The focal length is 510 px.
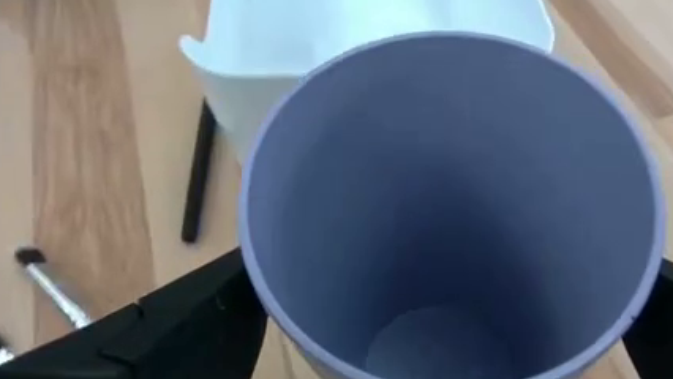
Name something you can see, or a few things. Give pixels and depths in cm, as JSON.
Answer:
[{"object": "cup", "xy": [449, 220], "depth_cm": 14.6}]

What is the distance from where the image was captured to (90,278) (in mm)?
224

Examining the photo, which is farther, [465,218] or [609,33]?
[609,33]

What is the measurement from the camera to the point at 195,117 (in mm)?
270

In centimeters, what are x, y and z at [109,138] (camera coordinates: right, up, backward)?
(-11.0, 2.5, -26.3)

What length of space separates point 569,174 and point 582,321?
33 millimetres

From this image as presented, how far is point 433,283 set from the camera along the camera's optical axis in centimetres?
17.2

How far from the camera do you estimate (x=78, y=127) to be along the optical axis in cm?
26.7

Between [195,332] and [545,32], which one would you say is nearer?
[195,332]

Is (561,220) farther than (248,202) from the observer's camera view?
Yes

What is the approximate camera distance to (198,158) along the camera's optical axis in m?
0.250

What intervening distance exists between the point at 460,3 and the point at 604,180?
22.6cm

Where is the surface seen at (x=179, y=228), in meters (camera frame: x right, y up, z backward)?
(-0.069, -0.017, -0.236)

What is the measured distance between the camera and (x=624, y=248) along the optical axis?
0.092m

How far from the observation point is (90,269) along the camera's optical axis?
0.741 ft

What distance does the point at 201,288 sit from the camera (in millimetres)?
84

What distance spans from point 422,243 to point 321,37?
183 millimetres

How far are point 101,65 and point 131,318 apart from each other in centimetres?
25.2
